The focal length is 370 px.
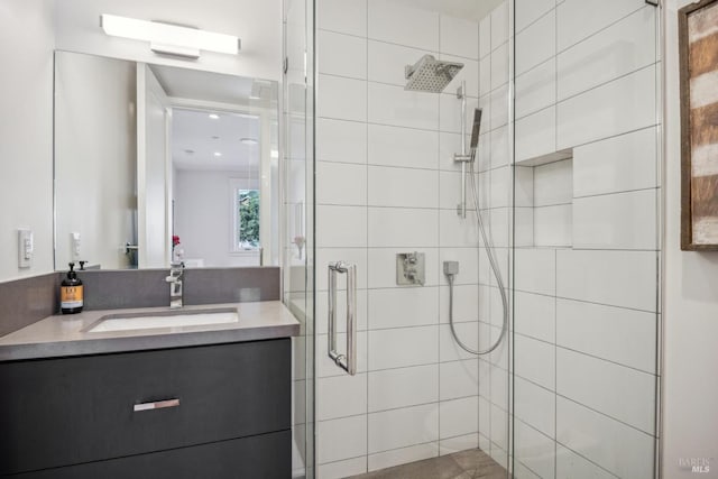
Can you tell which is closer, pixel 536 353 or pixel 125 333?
pixel 125 333

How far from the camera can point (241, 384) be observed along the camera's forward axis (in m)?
1.18

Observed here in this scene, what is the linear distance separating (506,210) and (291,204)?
923 mm

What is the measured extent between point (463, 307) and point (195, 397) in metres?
1.09

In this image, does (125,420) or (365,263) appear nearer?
(125,420)

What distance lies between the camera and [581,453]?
1.34 meters

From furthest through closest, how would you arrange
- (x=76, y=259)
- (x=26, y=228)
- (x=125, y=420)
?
1. (x=76, y=259)
2. (x=26, y=228)
3. (x=125, y=420)

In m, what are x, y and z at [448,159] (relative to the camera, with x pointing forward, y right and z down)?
(1.57, 0.38, -0.34)

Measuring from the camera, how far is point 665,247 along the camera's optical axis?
48.6 inches

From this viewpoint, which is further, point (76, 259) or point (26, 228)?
point (76, 259)

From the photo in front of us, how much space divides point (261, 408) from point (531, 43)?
5.60ft

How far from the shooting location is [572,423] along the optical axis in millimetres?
1365

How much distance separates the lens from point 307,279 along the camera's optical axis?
1191 mm

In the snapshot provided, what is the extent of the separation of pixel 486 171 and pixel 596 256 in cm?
54

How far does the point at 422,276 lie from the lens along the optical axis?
1575 mm

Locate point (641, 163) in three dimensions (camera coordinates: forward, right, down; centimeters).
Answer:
(125, 96, -26)

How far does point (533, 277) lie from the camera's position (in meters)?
1.51

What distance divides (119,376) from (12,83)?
41.0 inches

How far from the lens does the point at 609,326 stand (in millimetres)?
1288

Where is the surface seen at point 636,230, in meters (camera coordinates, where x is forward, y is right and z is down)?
(1.26, 0.96, -0.03)

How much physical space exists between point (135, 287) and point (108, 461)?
745 mm

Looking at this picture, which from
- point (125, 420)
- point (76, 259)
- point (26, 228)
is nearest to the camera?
point (125, 420)

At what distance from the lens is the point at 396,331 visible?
159cm
